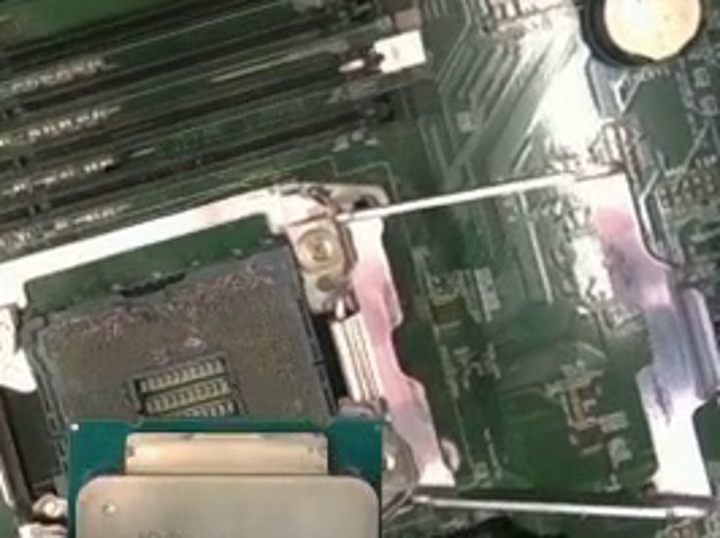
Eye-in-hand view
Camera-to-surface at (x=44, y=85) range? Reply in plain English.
The estimated depth of the surface at (x=44, y=85) from the camera is 8.4 in.
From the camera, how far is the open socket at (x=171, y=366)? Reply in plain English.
Seen from the camera, the open socket at (x=171, y=366) lies at a depth of 8.8 in.
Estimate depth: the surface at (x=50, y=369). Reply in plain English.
The distance between the camera and the surface at (x=50, y=369) comes out to 8.6 in.
